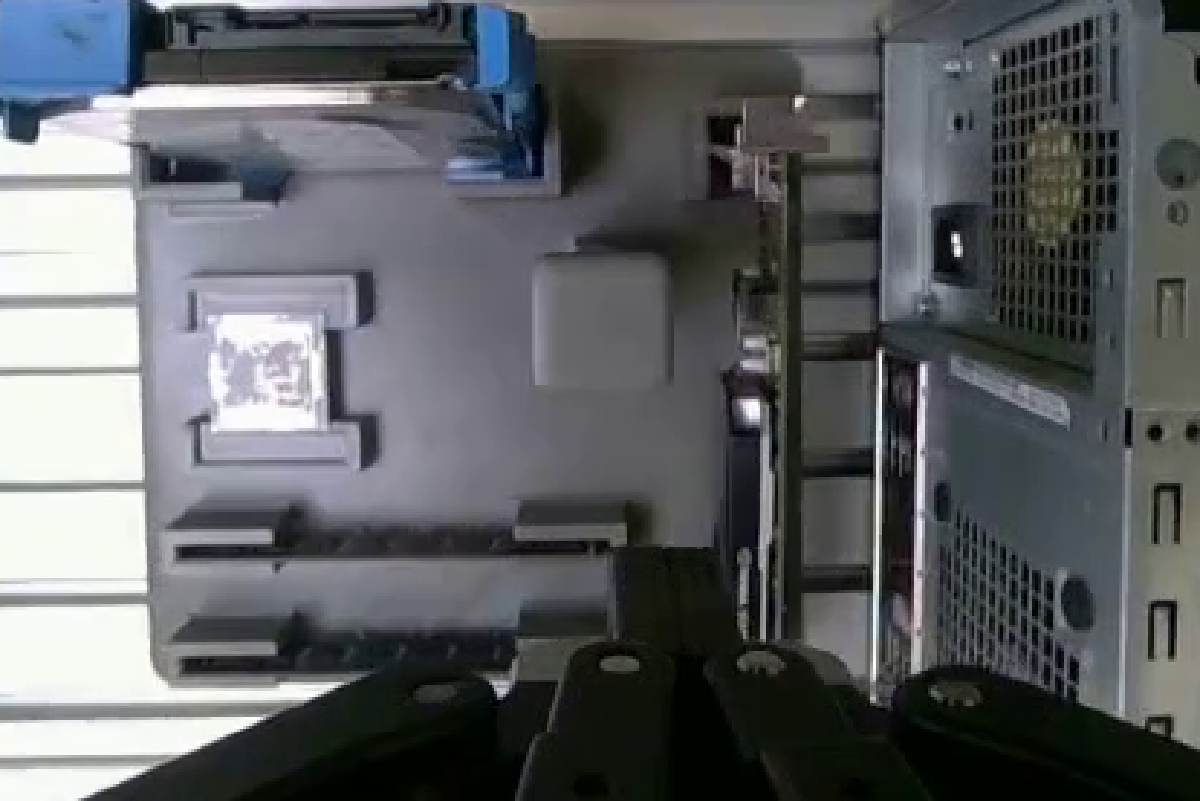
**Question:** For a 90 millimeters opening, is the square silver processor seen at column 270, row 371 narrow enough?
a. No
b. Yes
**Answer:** b

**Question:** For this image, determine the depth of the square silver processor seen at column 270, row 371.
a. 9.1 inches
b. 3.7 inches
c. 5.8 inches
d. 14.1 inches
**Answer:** d

